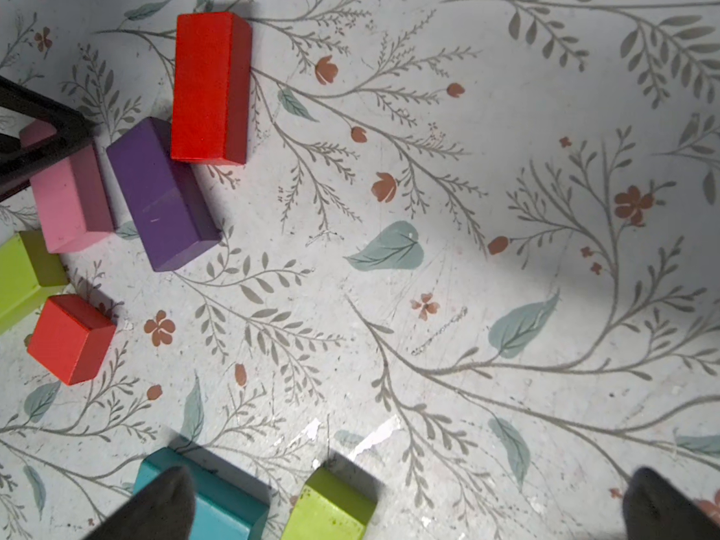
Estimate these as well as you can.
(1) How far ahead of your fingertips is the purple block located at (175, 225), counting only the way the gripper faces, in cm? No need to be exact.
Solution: 11 cm
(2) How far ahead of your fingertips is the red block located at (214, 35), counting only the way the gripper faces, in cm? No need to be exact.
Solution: 14 cm
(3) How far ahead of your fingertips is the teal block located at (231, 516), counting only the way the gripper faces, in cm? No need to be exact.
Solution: 5 cm
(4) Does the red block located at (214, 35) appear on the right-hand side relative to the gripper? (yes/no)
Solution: no
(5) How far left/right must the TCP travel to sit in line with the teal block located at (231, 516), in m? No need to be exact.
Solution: 0.08 m to the left
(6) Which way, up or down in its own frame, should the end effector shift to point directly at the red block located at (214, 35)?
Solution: up
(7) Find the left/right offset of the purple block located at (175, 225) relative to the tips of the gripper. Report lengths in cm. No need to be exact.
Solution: 11 cm to the left
